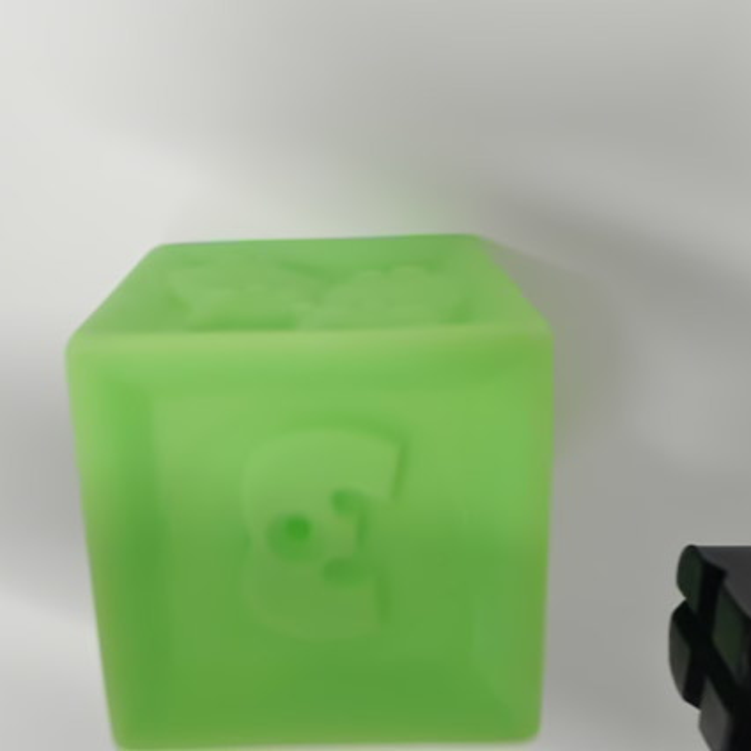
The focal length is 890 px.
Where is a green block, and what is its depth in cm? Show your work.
Location: (314, 418)
Edge pixels: (83, 496), (547, 486)
Apparent size = √((547 - 83)² + (496 - 486)²) = 464 px
Actual size ≈ 5.1 cm
Distance from the camera = focal length × actual size / apparent size = 890 × 5.1 / 464 = 9.8 cm
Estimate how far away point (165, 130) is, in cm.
13.9
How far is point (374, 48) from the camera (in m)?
0.136
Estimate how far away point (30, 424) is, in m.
0.153
